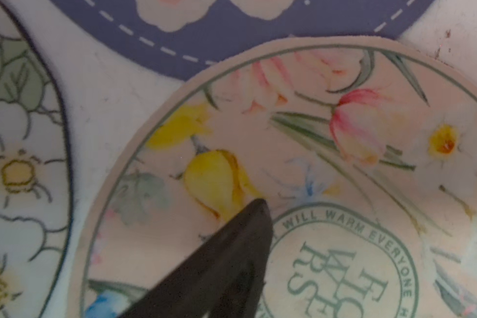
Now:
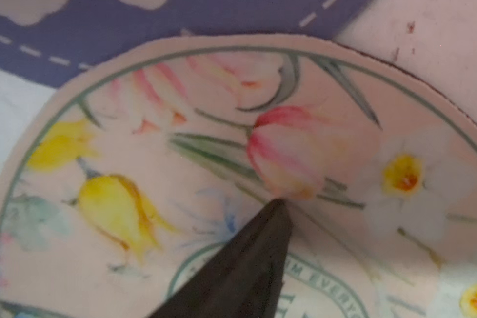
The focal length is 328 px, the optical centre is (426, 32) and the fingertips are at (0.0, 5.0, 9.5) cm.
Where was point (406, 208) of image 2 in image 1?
[446, 168]
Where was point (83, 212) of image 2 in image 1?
[186, 185]
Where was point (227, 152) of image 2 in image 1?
[314, 127]
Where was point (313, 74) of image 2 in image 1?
[383, 64]
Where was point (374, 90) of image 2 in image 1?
[425, 76]
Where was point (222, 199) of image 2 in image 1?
[305, 167]
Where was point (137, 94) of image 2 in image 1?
[252, 81]
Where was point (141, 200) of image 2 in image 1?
[238, 171]
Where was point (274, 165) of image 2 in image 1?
[349, 136]
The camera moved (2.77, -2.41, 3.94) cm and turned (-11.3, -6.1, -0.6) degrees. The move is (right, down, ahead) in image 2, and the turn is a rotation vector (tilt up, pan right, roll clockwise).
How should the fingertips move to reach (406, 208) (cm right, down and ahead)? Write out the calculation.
In image 1: (446, 168)
Lens distortion: small
With the camera's turn undone = (446, 168) rotated by (11.3, 6.1, 0.6) degrees = (478, 98)
Disparity in y = 98 − 208 = -110 px
Pixels from centre = 98 − 32 = 66 px
Depth = (focal length × move down − pixels from centre × move ahead) / disparity = (328 × (-2.41) − 66 × 3.94) / (-110) = (-790.48 − 260.04) / (-110) = -1050.52 / (-110) = 9.6 cm
Right of the camera ≈ -0.6 cm
Down from the camera ≈ 4.8 cm
Offset = (right, down, depth) − fingertips = (-0.6, 4.8, 9.6) − (0.0, 5.0, 9.5) = (-0.6, -0.2, 0.1) cm
Would the fingertips close on that exact spot? yes
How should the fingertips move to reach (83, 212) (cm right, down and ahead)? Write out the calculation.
In image 1: (186, 185)
Lens distortion: small
With the camera's turn undone = (186, 185) rotated by (11.3, 6.1, 0.6) degrees = (248, 103)
Disparity in x = 248 − 83 = 165 px
Pixels from centre = 248 − 426 = -178 px
Depth = (focal length × move right − pixels from centre × move ahead) / disparity = (328 × 2.77 − (-178) × 3.94) / 165 = (908.56 − (-701.32)) / 165 = 1609.88 / 165 = 9.8 cm
Right of the camera ≈ -10.2 cm
Down from the camera ≈ 5.0 cm
Offset = (right, down, depth) − fingertips = (-10.2, 5.0, 9.8) − (0.0, 5.0, 9.5) = (-10.2, 0.0, 0.3) cm
Would the fingertips close on that exact spot? no
